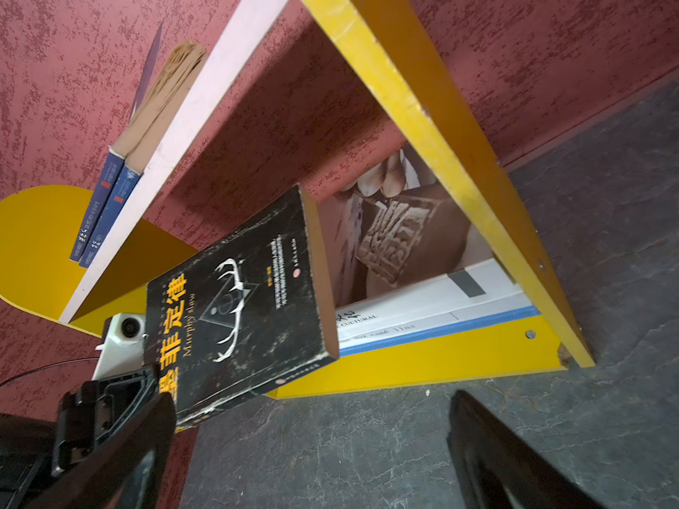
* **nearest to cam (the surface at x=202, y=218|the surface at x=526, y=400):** The surface at x=526, y=400
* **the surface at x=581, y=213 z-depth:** 40 cm
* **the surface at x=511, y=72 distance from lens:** 41 cm
